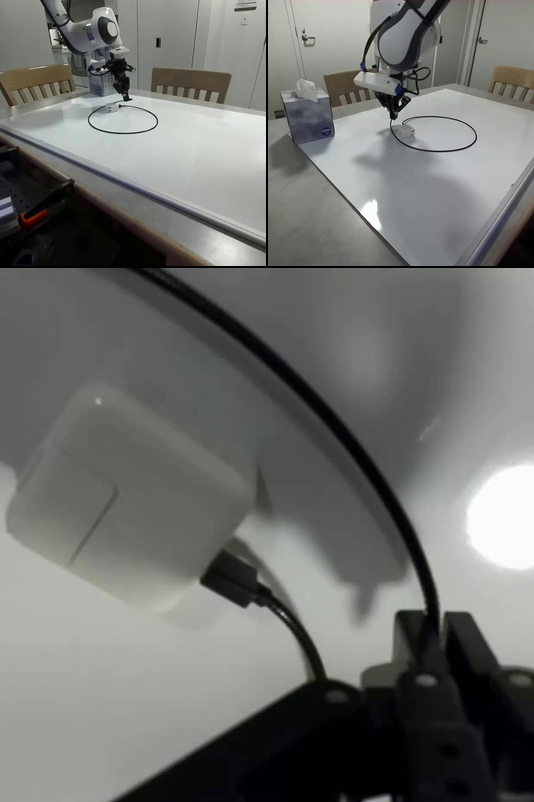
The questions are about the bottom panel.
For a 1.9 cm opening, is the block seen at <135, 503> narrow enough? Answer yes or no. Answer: no
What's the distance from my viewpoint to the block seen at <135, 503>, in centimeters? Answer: 14.3 cm
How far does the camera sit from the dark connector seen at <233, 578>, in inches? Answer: 6.9 in
